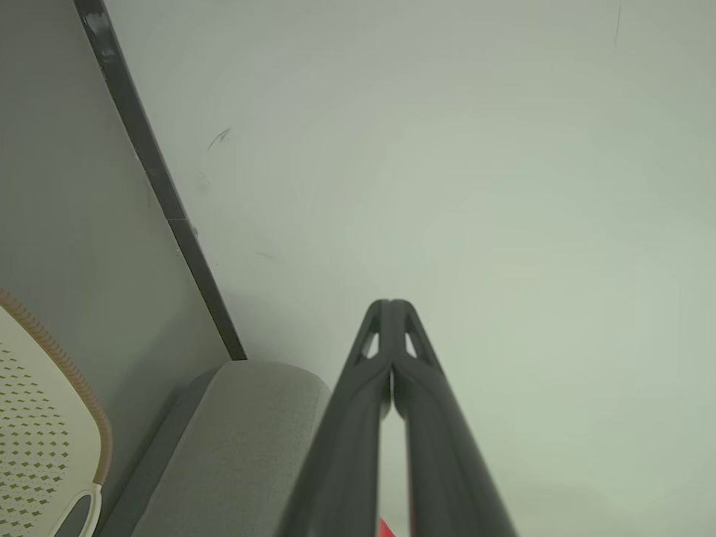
Q1. I'd like to know which is nearer the camera: the seat @ (240, 440) or the basket @ (9, 403).
A1. The basket

Q2. For this image, determine the depth of pixel (172, 507).
A2. 0.596 meters

Q3. Give an estimate of the distance between the basket @ (9, 403) and the seat @ (240, 440).
A3. 0.389 meters

